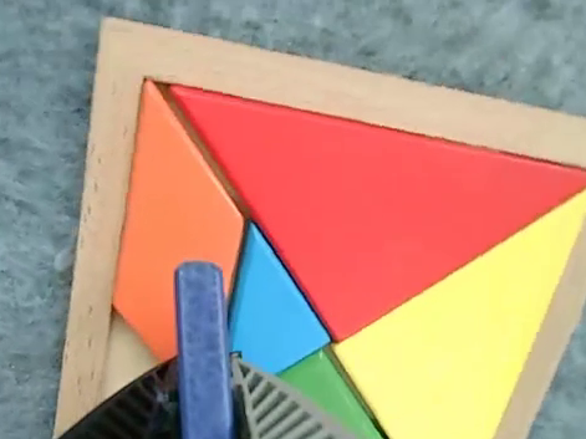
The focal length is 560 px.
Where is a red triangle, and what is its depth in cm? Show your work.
Pixel: (370, 212)
Edge pixels: (339, 339), (384, 129)
Span in the image = √((384 - 339)² + (339 - 129)²) = 215 px
Real span ≈ 4.7 cm
Depth = focal length × real span / span in the image = 560 × 4.7 / 215 = 12.2 cm
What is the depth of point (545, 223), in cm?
12.6
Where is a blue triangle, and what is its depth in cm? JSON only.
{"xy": [276, 330], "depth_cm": 12.8}
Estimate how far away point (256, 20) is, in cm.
11.7
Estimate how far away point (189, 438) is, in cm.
10.3
